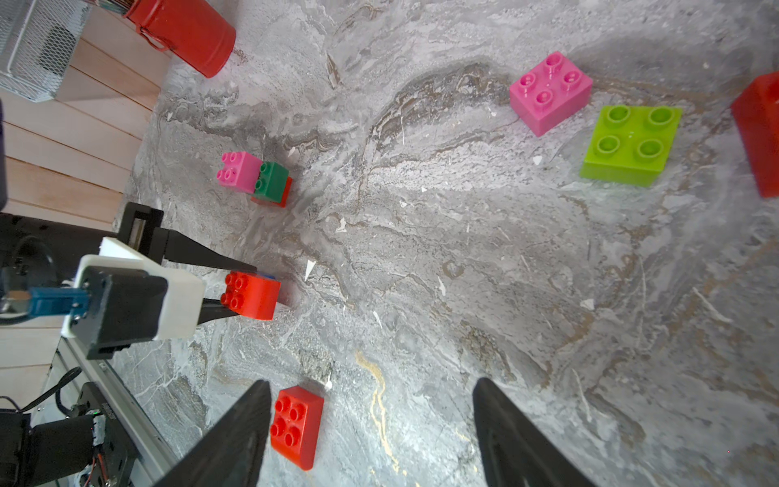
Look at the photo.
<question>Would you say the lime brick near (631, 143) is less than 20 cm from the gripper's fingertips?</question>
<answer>Yes.</answer>
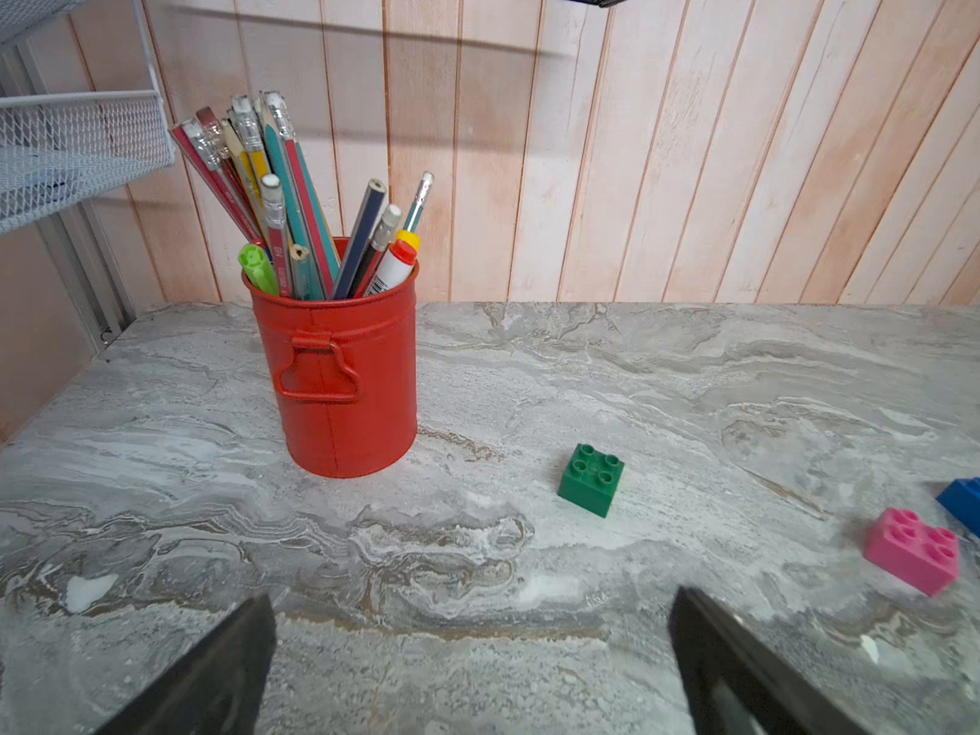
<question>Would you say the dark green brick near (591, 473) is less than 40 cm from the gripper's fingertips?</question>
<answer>Yes.</answer>
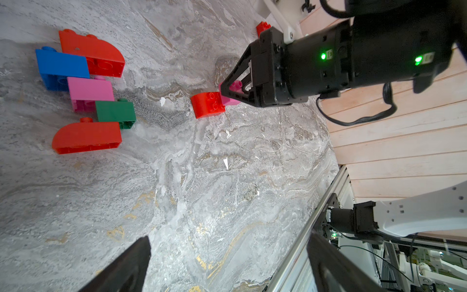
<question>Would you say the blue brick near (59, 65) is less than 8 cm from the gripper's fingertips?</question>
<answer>No.</answer>
